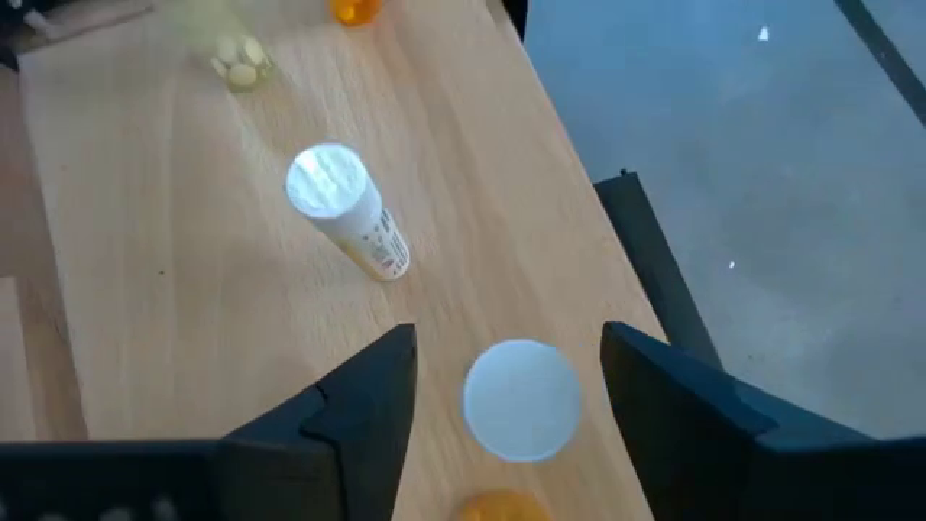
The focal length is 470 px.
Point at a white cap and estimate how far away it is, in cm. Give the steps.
Position in the image: (523, 391)
Edge pixels: (522, 339), (522, 460)
Apparent span = 460 − 339 = 121 px
Actual span ≈ 2.6 cm
Distance = focal length × actual span ÷ apparent span = 470 × 2.6 ÷ 121 = 10.1 cm
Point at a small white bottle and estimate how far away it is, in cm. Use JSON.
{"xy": [333, 190], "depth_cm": 10.6}
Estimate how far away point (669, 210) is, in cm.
122.2
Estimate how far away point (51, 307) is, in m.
0.322
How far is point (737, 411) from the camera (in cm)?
6.4
